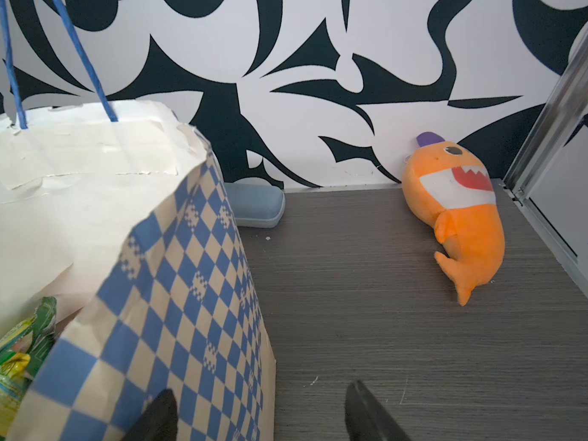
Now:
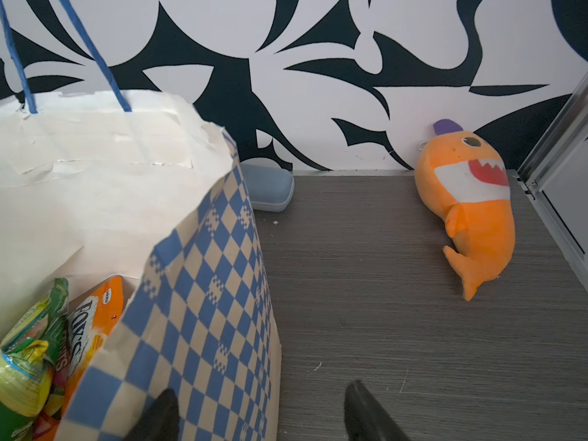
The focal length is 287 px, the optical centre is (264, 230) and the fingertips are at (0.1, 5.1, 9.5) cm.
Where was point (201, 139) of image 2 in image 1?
[182, 144]
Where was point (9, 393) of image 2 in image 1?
out of view
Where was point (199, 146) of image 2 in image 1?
[181, 151]
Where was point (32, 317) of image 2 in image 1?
[16, 334]
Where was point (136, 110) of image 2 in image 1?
[122, 120]
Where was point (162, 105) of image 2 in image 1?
[146, 113]
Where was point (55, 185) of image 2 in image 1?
[45, 201]
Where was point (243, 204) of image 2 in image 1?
[222, 204]
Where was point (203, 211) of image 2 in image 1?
[181, 200]
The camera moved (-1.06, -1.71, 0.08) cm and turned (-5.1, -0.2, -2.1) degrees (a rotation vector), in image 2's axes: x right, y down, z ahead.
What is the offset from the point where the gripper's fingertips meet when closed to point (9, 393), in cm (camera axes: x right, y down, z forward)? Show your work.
Same point in image 1: out of view, so can't triangulate
Depth by eye ≈ 20.3 cm
Right of the camera ≈ -18.1 cm
Down from the camera ≈ 10.8 cm
Offset = (right, down, depth) - fingertips = (-18.1, 10.8, 20.3) - (0.1, 5.1, 9.5) = (-18.2, 5.7, 10.8) cm
Is that point where the fingertips would close? no
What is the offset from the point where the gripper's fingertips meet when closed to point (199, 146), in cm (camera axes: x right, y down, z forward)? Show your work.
Same point in image 1: (181, 151)
Lens distortion: small
Corrected for the turn = (181, 151) rotated by (5.1, 0.2, 2.1) degrees = (183, 120)
Shift in y = 120 - 146 = -26 px
Pixels from centre = 120 - 230 = -110 px
Depth = (focal length · move down - pixels from centre · move ahead) / shift = (287 · (-1.71) - (-110) · 0.08) / (-26) = (-490.77 - (-8.8)) / (-26) = -481.97 / (-26) = 18.5 cm
Right of the camera ≈ -4.2 cm
Down from the camera ≈ -5.1 cm
Offset = (right, down, depth) - fingertips = (-4.2, -5.1, 18.5) - (0.1, 5.1, 9.5) = (-4.3, -10.2, 9.0) cm
Is that point where the fingertips would close? no
